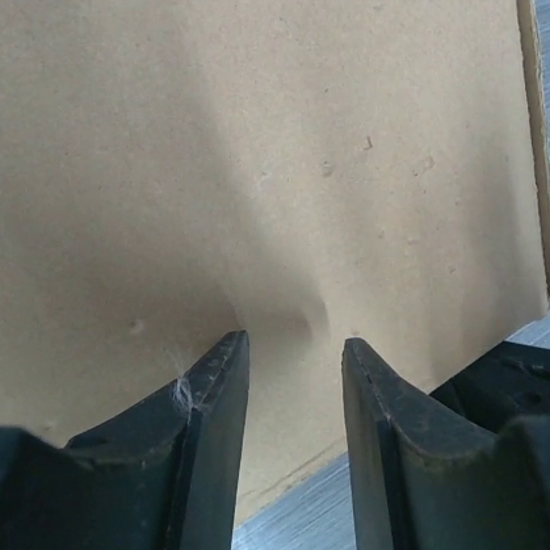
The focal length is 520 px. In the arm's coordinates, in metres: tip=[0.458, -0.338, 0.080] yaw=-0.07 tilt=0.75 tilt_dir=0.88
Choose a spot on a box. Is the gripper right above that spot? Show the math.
Box: pixel (141, 162)
Where the gripper would land: (283, 333)
Gap right in the picture ≈ -0.037 m
Gap up in the picture ≈ 0.051 m
Picture right, in the arm's axes = (cos(yaw), sin(yaw)) = (cos(-0.07), sin(-0.07)) = (0.998, -0.070)
Picture up, in the arm's axes = (-sin(yaw), cos(yaw)) = (0.070, 0.998)
Move = gap right · picture right + gap up · picture up = -0.037 · (0.998, -0.070) + 0.051 · (0.070, 0.998) = (-0.033, 0.053) m
Goal = tip + move = (0.458, -0.338) + (-0.033, 0.053) = (0.425, -0.285) m
Length of the move = √((-0.033)² + 0.053²) = 0.062 m
Lined up (within 0.02 m)? 0.062 ≥ 0.02, so no
